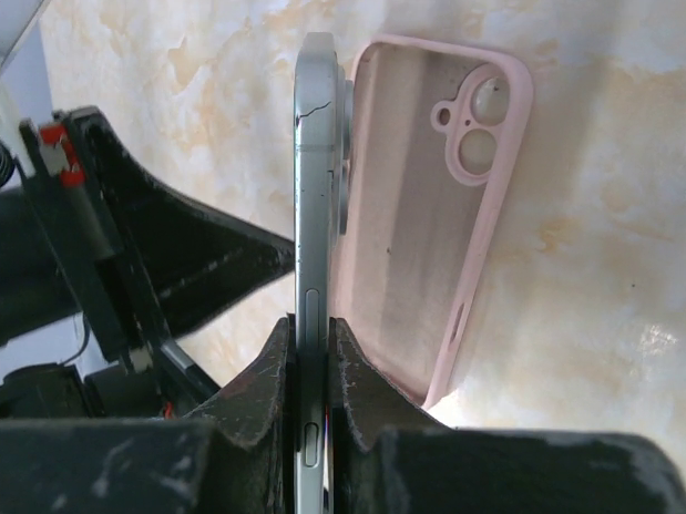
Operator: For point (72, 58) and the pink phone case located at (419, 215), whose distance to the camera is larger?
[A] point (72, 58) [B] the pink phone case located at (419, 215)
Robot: A
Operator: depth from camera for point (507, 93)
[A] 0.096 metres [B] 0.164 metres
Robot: B
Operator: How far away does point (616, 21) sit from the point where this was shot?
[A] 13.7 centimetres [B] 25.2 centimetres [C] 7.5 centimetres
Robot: A
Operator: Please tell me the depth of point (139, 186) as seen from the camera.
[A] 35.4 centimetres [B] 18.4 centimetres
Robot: B
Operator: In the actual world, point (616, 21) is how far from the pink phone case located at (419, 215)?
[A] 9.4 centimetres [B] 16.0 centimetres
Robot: A
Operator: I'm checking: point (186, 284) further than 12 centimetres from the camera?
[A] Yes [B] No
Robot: A
